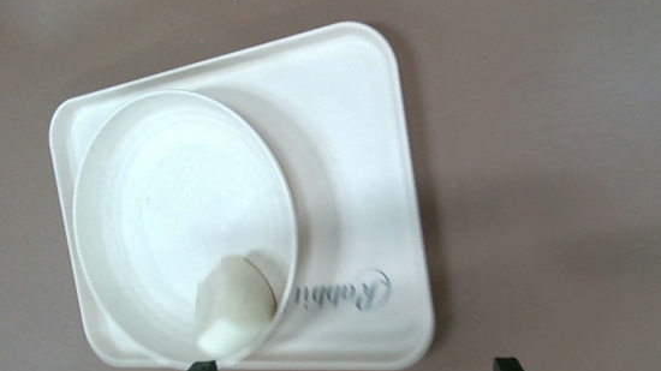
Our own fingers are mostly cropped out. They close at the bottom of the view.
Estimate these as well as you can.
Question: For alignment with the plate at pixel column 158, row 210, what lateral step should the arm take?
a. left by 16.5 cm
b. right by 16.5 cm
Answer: a.

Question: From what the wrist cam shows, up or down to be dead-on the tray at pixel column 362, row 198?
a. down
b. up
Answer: b.

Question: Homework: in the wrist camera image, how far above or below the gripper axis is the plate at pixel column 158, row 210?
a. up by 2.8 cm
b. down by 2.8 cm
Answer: a.

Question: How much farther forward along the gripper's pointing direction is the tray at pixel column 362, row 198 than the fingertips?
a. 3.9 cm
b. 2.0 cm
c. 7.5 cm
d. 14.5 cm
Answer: d.

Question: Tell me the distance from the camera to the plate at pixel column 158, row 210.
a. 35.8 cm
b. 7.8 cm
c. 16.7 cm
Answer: a.

